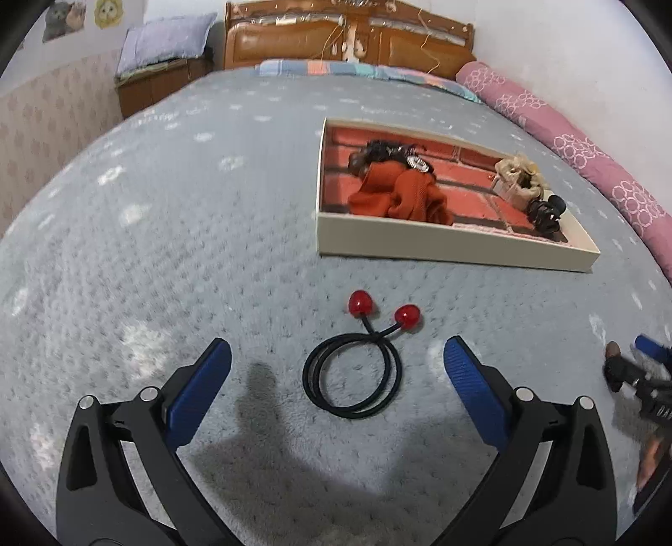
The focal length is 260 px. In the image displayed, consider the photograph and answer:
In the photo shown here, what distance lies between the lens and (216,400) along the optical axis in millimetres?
110

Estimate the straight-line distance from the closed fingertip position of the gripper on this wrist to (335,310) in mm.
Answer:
28

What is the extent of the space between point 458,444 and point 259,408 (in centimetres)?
10.7

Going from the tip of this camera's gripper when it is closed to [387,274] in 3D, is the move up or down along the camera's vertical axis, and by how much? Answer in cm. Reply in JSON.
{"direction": "up", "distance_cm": 3.0}

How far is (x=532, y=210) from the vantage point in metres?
0.245

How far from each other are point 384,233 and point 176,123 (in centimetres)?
52.5

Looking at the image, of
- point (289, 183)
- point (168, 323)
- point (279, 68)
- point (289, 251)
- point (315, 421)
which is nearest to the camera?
point (315, 421)

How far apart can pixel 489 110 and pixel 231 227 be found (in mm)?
1475

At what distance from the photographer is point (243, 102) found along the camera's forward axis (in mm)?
530

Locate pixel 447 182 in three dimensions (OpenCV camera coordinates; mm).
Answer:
(137, -105, 288)

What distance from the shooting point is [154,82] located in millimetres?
999

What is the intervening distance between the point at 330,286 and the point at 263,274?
0.147ft

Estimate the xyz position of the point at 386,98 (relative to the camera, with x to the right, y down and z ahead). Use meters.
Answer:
(0.156, -0.524, 0.674)

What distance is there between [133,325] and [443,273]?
0.223 meters

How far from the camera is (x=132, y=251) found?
0.543 feet

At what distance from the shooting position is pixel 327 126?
324 millimetres

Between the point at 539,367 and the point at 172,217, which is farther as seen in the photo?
the point at 172,217

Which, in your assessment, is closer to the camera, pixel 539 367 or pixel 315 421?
pixel 315 421

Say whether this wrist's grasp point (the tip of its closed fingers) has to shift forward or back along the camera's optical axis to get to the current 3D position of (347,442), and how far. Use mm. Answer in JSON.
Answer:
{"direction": "back", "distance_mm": 25}

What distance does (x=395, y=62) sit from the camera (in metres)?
1.305

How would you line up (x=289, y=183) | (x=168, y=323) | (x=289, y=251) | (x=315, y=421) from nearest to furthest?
(x=315, y=421), (x=168, y=323), (x=289, y=251), (x=289, y=183)

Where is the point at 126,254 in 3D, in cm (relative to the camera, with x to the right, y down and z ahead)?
(-17.2, -1.1, 16.3)

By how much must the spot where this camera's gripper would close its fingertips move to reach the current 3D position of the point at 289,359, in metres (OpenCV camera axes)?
(-0.025, 0.015, 0.001)

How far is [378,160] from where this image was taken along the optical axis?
0.247 m

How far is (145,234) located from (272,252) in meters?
0.122

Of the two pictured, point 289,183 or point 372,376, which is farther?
point 289,183

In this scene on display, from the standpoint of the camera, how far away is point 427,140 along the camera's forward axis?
13.37 inches
